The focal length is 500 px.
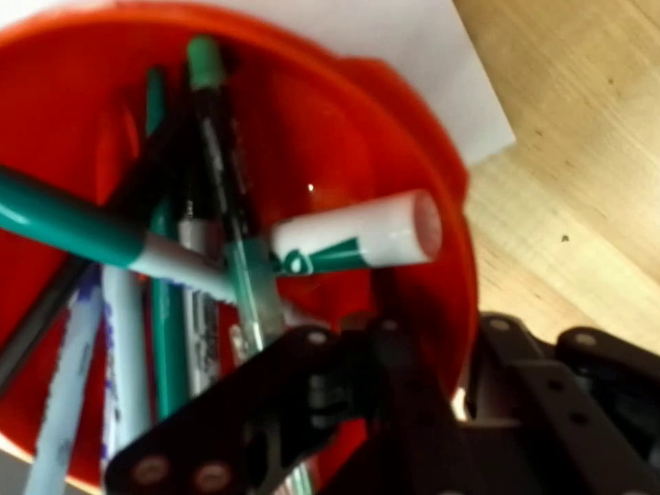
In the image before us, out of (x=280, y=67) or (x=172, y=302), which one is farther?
(x=280, y=67)

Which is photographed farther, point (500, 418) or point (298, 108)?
point (298, 108)

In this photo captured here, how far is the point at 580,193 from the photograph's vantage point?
18.0 centimetres

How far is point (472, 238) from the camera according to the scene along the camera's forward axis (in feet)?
0.630

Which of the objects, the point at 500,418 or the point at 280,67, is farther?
the point at 280,67

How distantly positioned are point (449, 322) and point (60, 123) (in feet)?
0.402

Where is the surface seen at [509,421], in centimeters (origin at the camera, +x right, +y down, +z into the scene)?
(3.6, 3.5, 10.1)

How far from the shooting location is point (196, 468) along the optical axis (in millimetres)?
81

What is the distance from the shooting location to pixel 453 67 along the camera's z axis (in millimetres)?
162

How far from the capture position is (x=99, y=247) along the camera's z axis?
105 mm

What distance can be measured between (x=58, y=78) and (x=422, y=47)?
0.347 feet

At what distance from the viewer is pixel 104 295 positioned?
0.130 metres

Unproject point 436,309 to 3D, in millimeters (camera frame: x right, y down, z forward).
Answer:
(30, 17, 140)

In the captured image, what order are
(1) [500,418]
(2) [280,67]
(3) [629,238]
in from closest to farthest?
(1) [500,418] → (2) [280,67] → (3) [629,238]

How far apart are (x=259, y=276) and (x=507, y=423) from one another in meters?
0.065

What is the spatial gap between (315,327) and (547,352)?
5.6 cm

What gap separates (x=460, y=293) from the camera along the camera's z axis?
0.129 m

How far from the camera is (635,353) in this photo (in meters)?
0.116

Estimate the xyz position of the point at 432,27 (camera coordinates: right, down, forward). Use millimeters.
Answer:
(32, -68, 157)

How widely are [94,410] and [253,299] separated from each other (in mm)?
61

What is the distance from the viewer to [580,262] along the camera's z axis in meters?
0.193

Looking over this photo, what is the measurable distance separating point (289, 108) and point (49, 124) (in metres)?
0.071

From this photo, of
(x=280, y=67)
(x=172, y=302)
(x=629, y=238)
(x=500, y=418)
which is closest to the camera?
(x=500, y=418)
